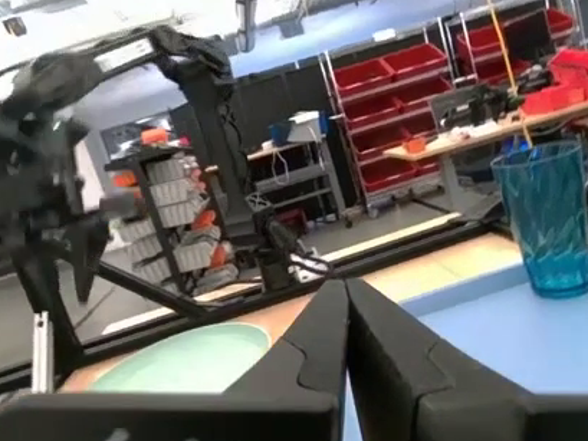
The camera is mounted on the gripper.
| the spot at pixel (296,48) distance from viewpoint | 4.36 m. |
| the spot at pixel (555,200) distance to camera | 0.48 m. |
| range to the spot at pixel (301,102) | 3.86 m. |
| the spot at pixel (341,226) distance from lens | 3.81 m. |
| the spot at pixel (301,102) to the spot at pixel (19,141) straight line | 3.52 m. |
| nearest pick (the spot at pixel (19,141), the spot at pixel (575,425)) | The spot at pixel (575,425). |
